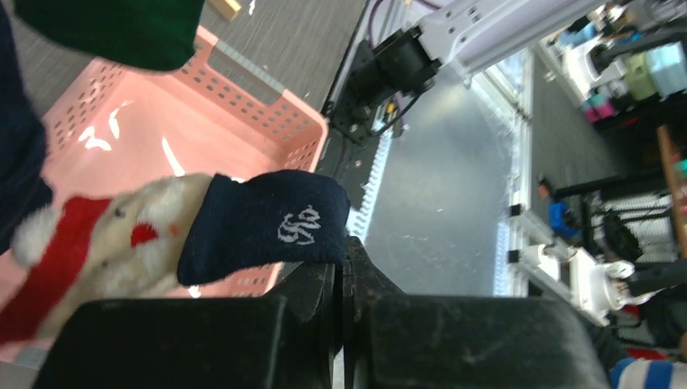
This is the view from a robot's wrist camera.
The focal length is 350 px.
(1) From this vantage point, how far off is the spot at x=592, y=160? Use cm. Leave out the unit.
Solution: 431.6
(2) From this vantage point, how far off is the spot at x=336, y=291? Use cm. Leave out the unit.
Solution: 9.4
(3) From this vantage point, how far off is the spot at x=389, y=271? Use cm. Leave out the unit.
Solution: 52.2
